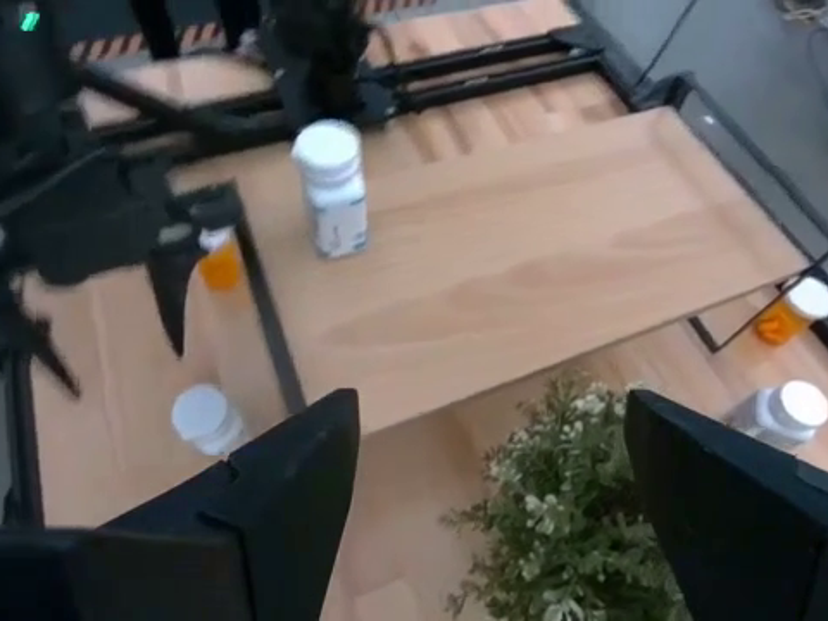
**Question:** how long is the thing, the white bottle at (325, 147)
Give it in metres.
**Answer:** It comes to about 0.091 metres.

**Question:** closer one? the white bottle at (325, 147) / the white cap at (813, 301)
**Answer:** The white bottle is in front.

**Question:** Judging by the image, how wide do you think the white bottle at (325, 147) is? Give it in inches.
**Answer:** 1.5 inches or so.

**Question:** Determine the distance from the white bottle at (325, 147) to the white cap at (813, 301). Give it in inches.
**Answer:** ~18.4 inches

